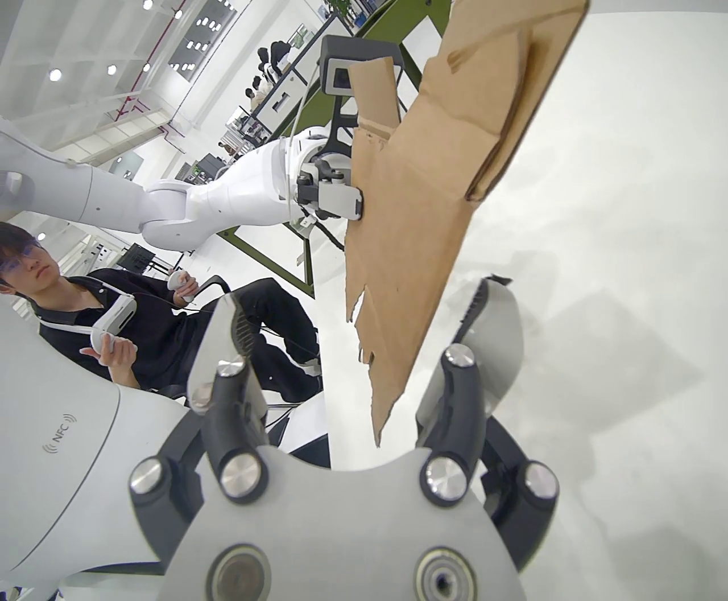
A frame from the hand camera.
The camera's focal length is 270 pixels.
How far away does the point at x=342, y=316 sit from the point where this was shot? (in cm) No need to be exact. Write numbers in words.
forty-two centimetres
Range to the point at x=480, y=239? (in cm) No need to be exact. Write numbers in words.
twenty-nine centimetres
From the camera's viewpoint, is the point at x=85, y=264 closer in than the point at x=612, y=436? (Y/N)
N
